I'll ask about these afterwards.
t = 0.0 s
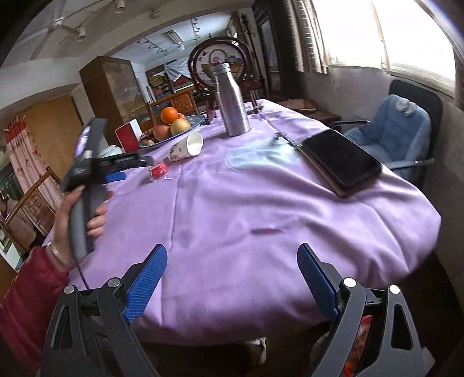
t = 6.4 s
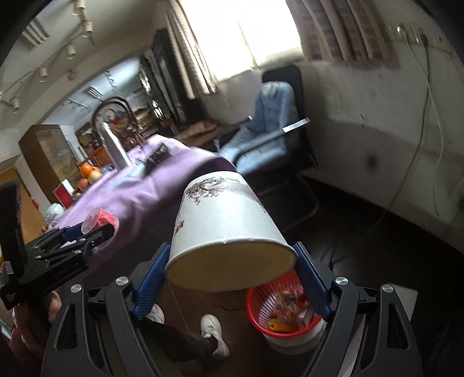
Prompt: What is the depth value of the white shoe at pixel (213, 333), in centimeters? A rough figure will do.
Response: 64 cm.

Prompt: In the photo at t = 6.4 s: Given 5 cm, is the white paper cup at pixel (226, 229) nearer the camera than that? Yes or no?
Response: No.

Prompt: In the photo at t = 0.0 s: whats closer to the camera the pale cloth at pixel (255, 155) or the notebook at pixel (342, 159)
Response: The notebook.

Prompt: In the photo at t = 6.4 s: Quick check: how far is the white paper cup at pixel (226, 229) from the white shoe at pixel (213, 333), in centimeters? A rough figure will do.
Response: 82 cm.

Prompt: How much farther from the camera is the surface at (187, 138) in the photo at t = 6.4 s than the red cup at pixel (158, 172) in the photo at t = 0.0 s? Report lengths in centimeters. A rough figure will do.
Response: 134 cm.

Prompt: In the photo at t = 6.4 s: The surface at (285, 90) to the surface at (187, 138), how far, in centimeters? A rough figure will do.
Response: 128 cm.

